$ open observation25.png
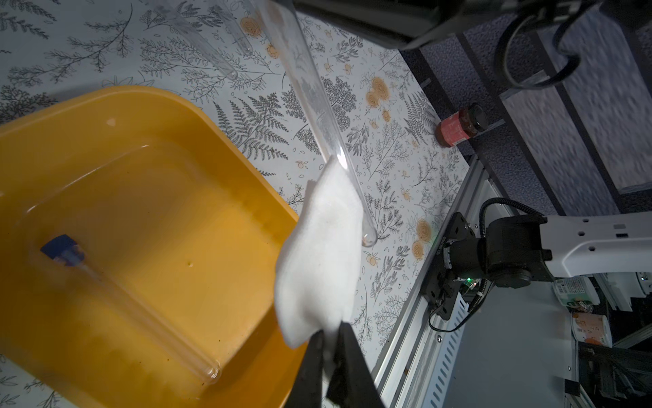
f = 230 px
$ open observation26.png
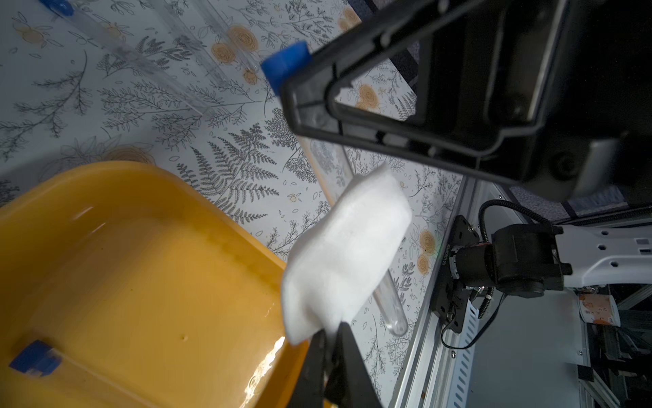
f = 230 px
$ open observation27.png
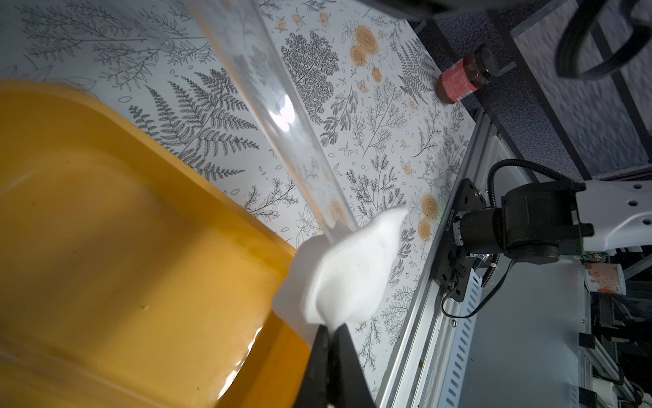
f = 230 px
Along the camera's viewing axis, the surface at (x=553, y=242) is 0.26 m out.
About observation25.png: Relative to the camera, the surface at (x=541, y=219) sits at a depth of 0.30 m.
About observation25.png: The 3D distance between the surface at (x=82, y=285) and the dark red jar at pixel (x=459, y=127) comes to 0.57 m.
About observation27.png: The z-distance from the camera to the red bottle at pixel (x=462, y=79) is 0.39 m.
